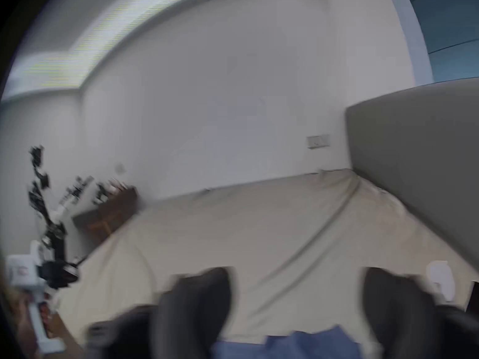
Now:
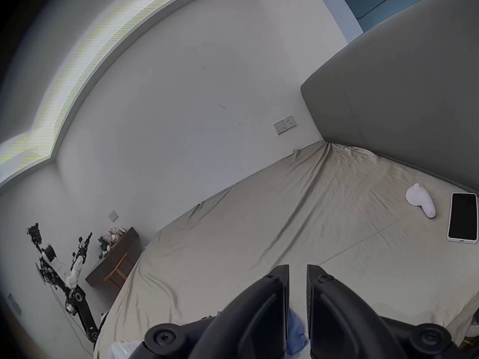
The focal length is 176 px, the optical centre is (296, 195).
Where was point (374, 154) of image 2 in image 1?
[403, 206]
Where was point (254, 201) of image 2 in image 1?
[265, 212]
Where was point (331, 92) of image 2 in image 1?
[381, 127]
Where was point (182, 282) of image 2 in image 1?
[165, 272]
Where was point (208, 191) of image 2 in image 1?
[220, 181]
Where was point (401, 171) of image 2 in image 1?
[427, 236]
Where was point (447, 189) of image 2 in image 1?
[468, 273]
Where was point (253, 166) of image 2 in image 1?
[273, 172]
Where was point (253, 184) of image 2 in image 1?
[268, 191]
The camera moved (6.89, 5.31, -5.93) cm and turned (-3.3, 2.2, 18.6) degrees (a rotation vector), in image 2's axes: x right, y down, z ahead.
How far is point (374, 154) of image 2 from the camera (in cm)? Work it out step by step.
Same point in image 1: (403, 206)
Lens distortion: too large to triangulate
Estimated depth: about 78.0 cm
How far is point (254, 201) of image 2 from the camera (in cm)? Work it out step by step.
Same point in image 1: (265, 212)
Lens distortion: small
With the camera's turn undone = (265, 212) rotated by (3.3, -2.2, -18.6) degrees = (264, 212)
Shift in y = 212 - 201 = 11 px
Pixels from centre = 212 - 195 = 17 px
Depth = (focal length * move down - pixels from centre * move ahead) / shift = (176 * 5.31 - 17 * (-5.93)) / 11 = (934.56 - (-100.81)) / 11 = 1035.37 / 11 = 94.1 cm
